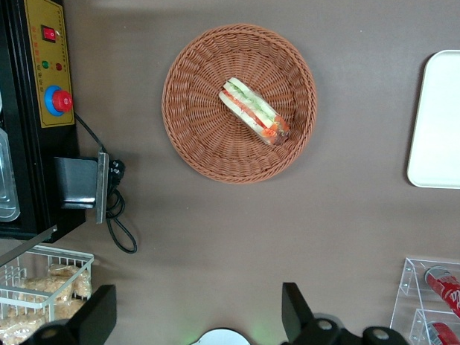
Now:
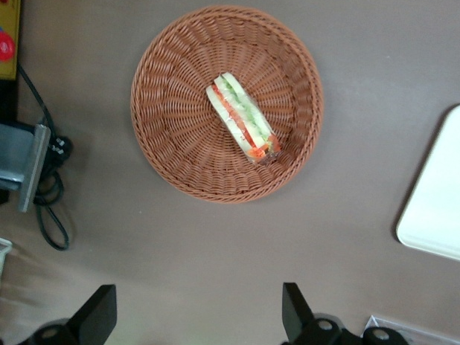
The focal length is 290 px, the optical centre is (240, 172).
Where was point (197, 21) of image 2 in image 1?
[200, 44]
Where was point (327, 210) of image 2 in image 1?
[342, 171]
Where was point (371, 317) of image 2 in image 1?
[406, 259]
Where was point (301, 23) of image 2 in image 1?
[282, 23]
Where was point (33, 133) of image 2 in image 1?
[96, 160]
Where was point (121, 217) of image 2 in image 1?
[173, 215]
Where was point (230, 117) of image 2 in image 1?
[242, 110]
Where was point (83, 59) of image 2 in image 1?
[120, 96]
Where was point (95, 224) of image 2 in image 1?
[154, 225]
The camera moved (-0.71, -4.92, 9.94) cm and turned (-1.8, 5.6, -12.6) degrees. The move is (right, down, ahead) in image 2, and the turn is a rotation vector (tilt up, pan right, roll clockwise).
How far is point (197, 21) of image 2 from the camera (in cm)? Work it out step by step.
Same point in image 1: (200, 44)
Lens distortion: small
With the camera's turn undone = (200, 44) rotated by (1.8, -5.6, 12.6) degrees = (201, 22)
Shift in x = 201 - 197 = 4 px, too small to triangulate
Depth ≈ 41.4 cm
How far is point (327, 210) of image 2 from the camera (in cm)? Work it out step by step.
Same point in image 1: (342, 171)
Lens distortion: small
With the camera's turn undone = (342, 171) rotated by (1.8, -5.6, 12.6) degrees = (310, 181)
Shift in y = 181 - 210 = -29 px
Pixels from centre = 181 - 172 = 9 px
Depth = (focal length × move down - pixels from centre × move ahead) / shift = (290 × (-4.92) - 9 × 9.94) / (-29) = (-1426.8 - 89.46) / (-29) = -1516.26 / (-29) = 52.3 cm
